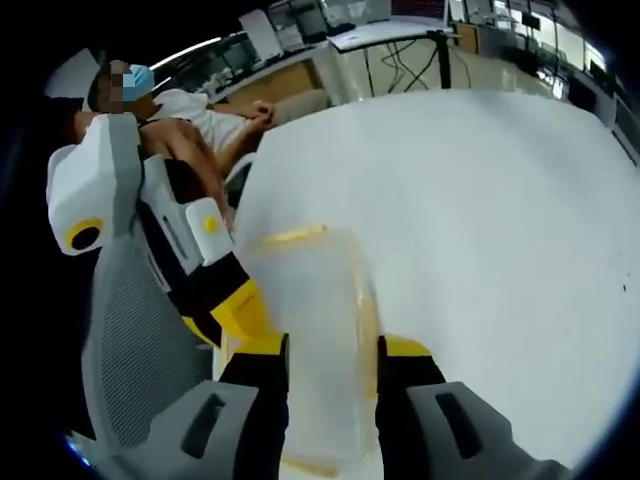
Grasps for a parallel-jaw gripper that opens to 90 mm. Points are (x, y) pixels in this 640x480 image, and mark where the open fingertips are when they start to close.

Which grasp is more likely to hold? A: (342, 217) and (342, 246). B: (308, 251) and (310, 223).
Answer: B

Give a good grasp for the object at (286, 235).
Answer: [[298, 256], [313, 219]]

